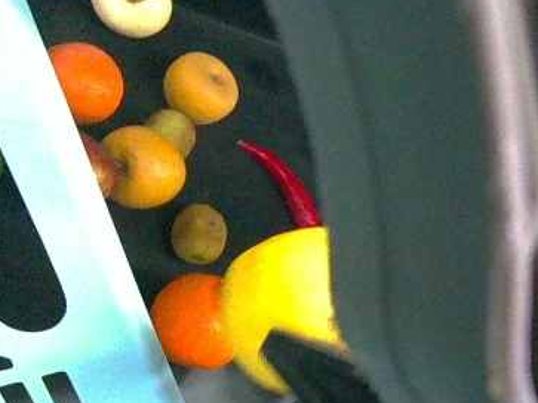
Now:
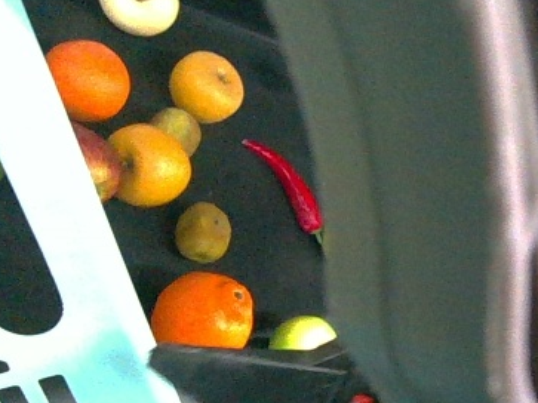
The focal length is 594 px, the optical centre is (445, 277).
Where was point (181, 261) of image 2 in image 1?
[177, 262]
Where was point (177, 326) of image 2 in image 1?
[174, 328]
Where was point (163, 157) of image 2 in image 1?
[158, 159]
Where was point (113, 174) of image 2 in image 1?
[108, 175]
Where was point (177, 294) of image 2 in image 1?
[173, 295]
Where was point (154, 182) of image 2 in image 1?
[149, 184]
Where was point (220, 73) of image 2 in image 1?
[214, 74]
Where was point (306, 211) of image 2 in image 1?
[302, 211]
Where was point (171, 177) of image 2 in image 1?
[166, 178]
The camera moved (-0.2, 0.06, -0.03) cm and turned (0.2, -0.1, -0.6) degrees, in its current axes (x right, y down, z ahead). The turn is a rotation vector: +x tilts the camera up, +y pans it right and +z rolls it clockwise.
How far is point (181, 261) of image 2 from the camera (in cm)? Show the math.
In image 1: (177, 262)
Lens distortion: small
Without the rotation = (177, 262) rotated by (-0.2, 0.1, 0.6) degrees = (178, 261)
Disparity in x = 178 − 181 = -3 px, too small to triangulate
Depth ≈ 62.0 cm
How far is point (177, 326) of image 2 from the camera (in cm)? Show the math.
In image 1: (174, 328)
Lens distortion: small
Without the rotation = (174, 328) rotated by (-0.2, 0.1, 0.6) degrees = (175, 327)
Disparity in x = 175 − 177 = -2 px, too small to triangulate
Depth ≈ 54.1 cm
